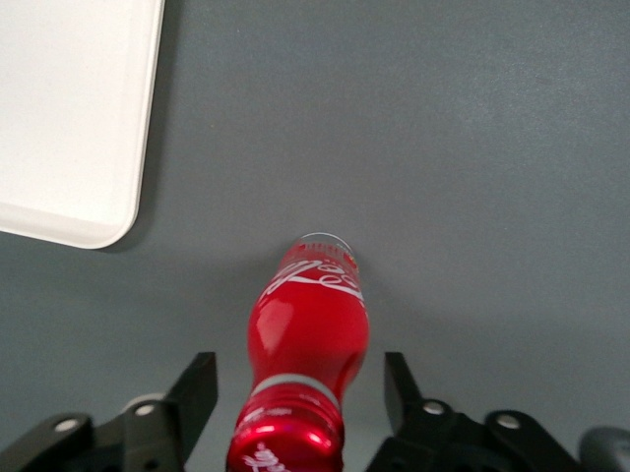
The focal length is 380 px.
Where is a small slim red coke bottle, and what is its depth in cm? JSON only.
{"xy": [309, 329], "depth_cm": 13.3}
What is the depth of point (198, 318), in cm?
27.7
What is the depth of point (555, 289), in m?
0.27
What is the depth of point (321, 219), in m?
0.26
